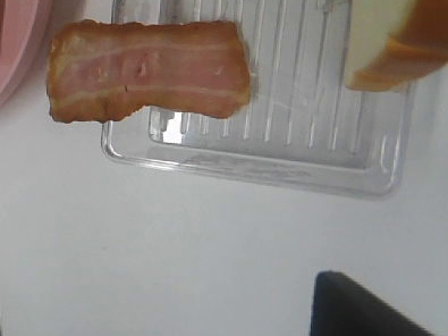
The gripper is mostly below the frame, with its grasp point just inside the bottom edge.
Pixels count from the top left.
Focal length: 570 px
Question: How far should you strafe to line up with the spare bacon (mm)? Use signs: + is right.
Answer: 5

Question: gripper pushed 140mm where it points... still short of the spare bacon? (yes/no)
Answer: Yes.

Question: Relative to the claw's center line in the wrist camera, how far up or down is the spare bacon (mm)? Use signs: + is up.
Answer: 18

